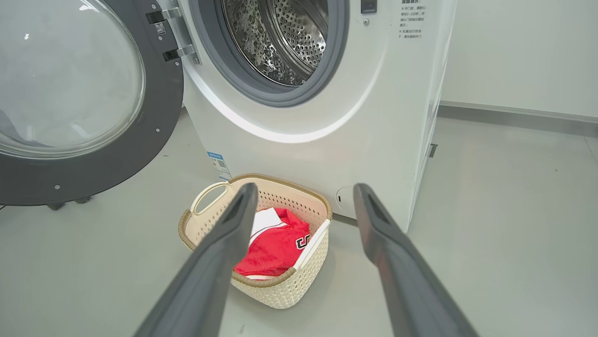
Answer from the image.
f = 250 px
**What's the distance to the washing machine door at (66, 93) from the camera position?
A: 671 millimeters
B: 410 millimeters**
B

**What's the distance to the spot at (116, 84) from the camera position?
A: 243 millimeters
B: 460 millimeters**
B

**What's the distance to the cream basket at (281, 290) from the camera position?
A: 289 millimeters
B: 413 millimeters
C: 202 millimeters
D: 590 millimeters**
B

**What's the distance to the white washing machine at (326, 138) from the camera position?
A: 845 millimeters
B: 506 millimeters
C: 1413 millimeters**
B

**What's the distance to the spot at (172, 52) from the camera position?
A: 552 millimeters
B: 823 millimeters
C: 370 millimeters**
A

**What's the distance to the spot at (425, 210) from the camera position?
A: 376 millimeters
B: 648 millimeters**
B

